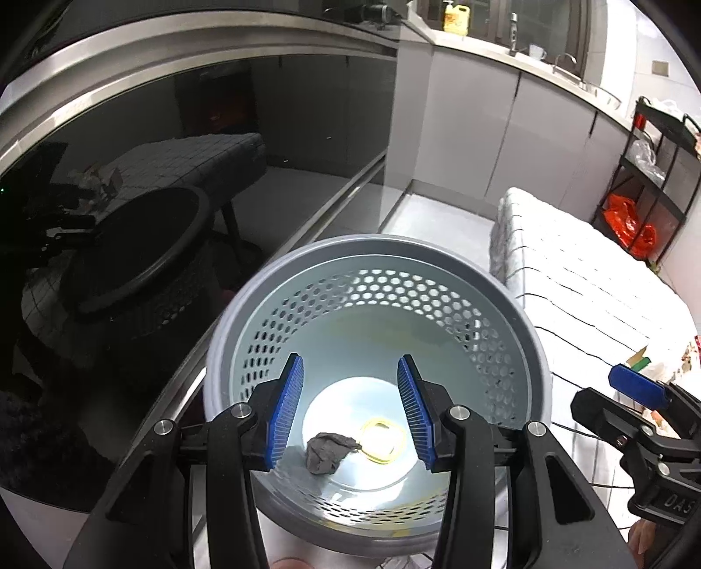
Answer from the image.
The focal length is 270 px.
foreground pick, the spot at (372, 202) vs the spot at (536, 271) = The spot at (536, 271)
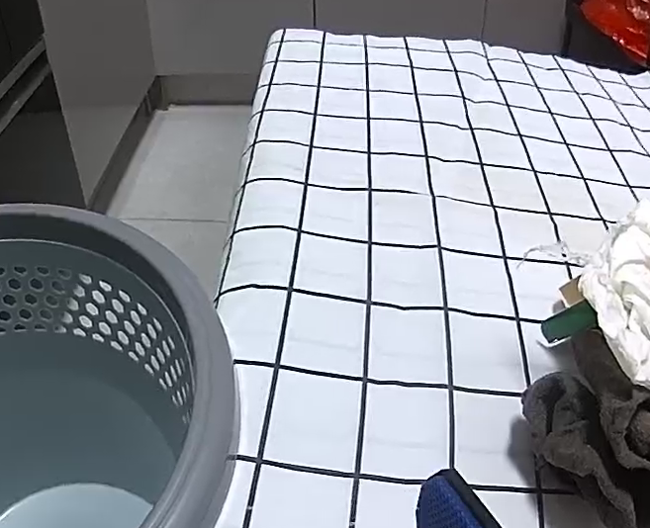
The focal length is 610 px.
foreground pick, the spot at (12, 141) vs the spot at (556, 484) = The spot at (556, 484)
